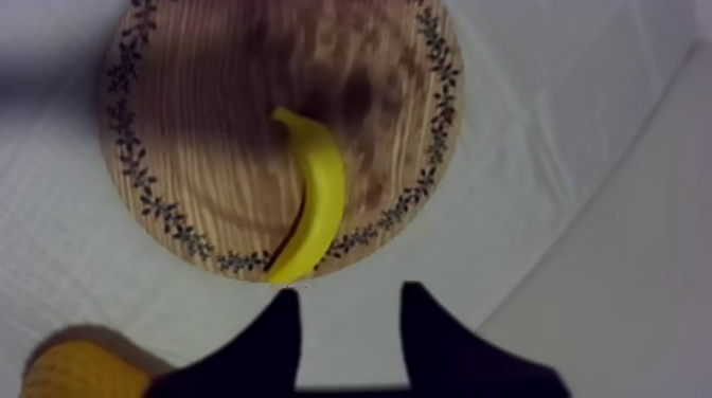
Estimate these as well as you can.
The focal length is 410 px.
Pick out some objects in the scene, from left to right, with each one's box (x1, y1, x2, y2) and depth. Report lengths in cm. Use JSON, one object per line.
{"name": "round wooden board", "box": [101, 0, 462, 282], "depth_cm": 27.3}
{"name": "yellow banana", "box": [267, 108, 345, 284], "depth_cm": 30.8}

